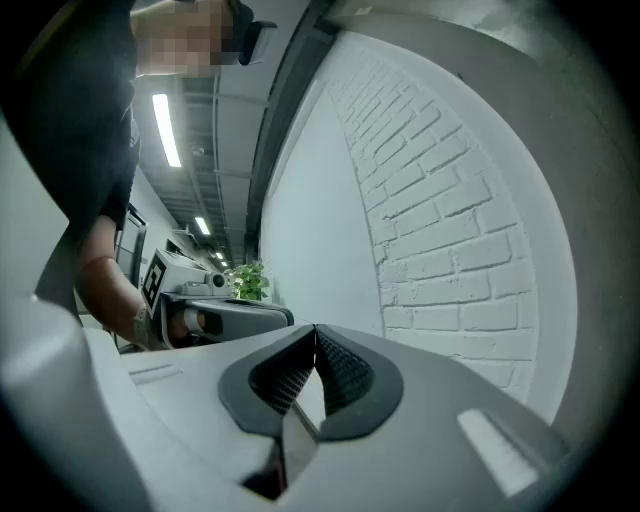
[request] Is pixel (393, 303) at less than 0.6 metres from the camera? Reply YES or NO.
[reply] YES
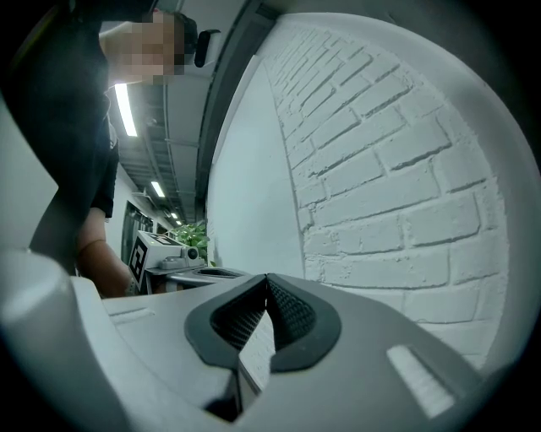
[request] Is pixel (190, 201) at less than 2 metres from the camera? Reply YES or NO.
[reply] NO
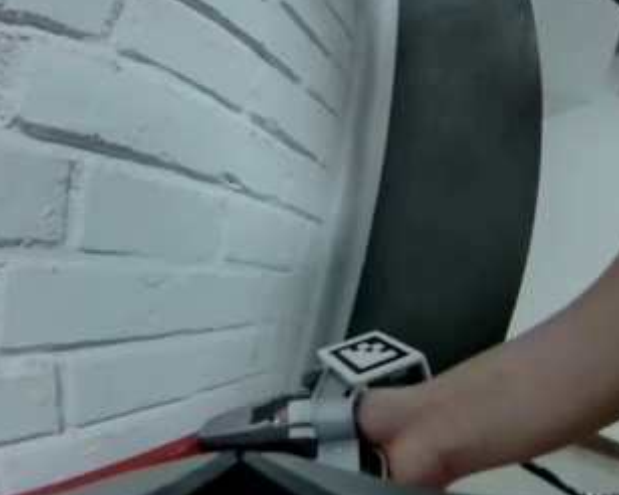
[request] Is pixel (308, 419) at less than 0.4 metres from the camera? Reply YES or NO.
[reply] YES
